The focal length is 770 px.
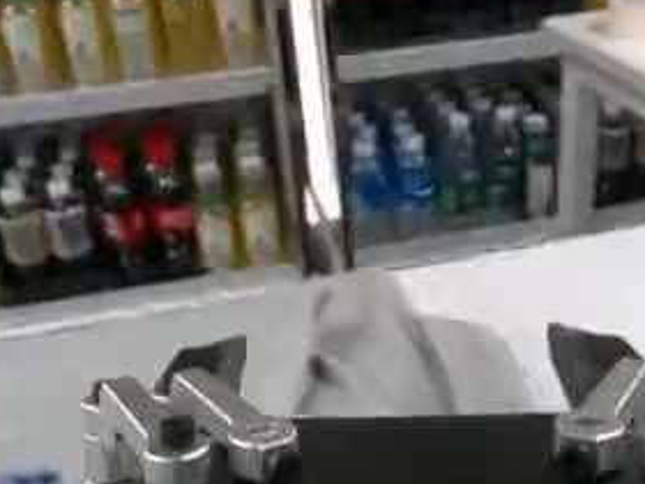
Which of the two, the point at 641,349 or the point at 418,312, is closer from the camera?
the point at 641,349

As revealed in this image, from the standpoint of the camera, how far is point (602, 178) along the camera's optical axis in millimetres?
1312

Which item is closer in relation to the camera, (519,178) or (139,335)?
(139,335)

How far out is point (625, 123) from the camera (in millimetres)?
1283

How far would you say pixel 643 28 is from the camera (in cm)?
90.2

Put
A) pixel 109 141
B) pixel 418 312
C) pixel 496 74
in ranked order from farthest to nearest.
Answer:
pixel 496 74 > pixel 109 141 > pixel 418 312

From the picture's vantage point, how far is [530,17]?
3.935 ft

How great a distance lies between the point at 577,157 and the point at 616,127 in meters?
0.264

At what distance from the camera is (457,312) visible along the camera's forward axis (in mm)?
419

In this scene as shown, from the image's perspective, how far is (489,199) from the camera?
1.301m

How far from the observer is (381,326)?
41.2 cm

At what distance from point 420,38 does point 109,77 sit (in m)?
0.476

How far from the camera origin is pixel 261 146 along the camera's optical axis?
4.228ft

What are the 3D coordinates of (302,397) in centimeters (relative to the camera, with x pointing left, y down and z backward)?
(0.8, 7.3, -36.8)

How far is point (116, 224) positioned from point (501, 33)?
0.671 metres

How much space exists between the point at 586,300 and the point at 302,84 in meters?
0.694

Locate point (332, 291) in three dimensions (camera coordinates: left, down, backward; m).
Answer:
(-0.007, 0.028, -0.447)

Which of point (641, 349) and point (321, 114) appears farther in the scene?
point (321, 114)

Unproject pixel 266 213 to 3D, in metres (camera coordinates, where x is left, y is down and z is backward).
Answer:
(0.089, -0.049, -1.256)

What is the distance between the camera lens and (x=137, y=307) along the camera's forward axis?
1.224 meters

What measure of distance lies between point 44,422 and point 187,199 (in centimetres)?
87.5

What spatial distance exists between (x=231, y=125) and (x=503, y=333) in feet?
3.453

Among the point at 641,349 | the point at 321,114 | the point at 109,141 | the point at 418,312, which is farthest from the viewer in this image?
the point at 109,141
